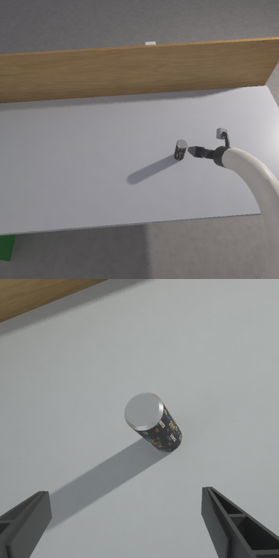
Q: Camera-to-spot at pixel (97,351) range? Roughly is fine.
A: ~21in
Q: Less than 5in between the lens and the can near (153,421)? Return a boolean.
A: false
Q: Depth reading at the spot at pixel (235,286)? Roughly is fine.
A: ~18in
